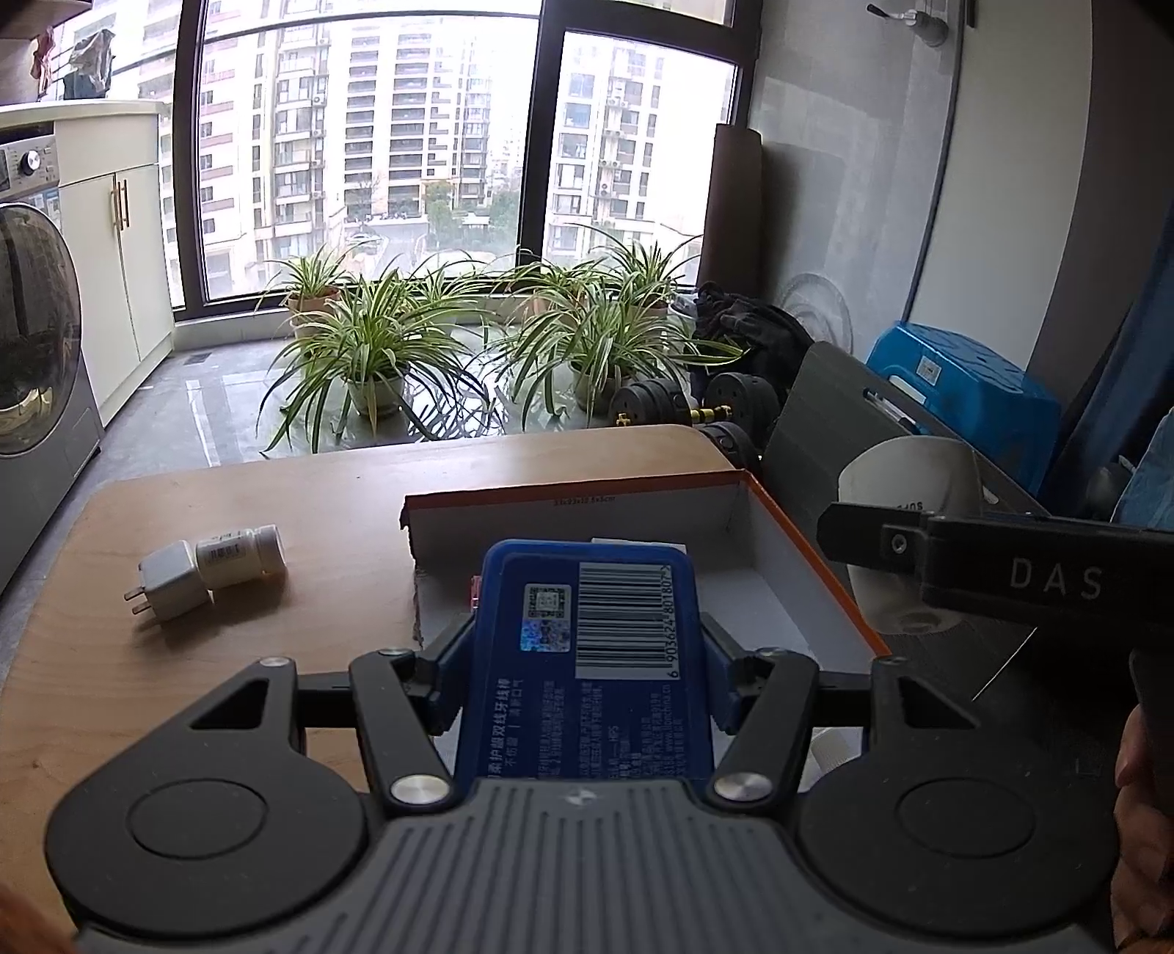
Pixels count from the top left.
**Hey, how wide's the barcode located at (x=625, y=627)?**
24 mm.

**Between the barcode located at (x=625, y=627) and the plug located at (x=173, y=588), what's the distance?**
289 mm.

